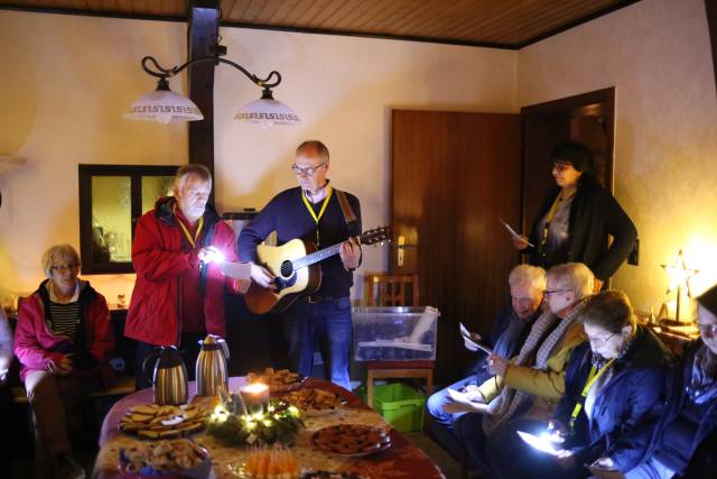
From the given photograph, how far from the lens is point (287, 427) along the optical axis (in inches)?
82.0

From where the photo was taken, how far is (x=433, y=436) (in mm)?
4016

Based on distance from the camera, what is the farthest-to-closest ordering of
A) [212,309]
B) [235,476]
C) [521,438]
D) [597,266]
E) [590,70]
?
1. [590,70]
2. [597,266]
3. [212,309]
4. [521,438]
5. [235,476]

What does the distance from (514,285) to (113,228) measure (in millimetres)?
2522

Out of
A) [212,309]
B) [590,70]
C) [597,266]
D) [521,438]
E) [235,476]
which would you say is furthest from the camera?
[590,70]

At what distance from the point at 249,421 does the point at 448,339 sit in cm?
300

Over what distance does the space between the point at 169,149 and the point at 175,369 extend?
2.30 meters

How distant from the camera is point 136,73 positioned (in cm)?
432

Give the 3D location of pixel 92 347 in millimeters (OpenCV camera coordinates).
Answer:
(-1339, 541, 3555)

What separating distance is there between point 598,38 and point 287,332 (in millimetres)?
2584

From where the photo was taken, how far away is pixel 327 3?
4.05 metres

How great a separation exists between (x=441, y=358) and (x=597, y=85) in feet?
6.79

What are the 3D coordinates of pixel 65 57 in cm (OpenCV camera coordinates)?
(-174, -108, 420)

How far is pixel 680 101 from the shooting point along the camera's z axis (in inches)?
145

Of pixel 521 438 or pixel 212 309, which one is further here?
pixel 212 309

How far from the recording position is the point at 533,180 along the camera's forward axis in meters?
5.00

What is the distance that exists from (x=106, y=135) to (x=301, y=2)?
1.43 m

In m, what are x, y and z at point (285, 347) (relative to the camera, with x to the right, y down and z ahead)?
(-0.45, 0.66, 4.36)

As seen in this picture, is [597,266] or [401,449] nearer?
[401,449]

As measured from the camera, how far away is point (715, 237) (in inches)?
138

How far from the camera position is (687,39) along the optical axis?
143 inches

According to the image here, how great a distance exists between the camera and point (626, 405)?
2252 millimetres

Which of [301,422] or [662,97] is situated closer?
[301,422]
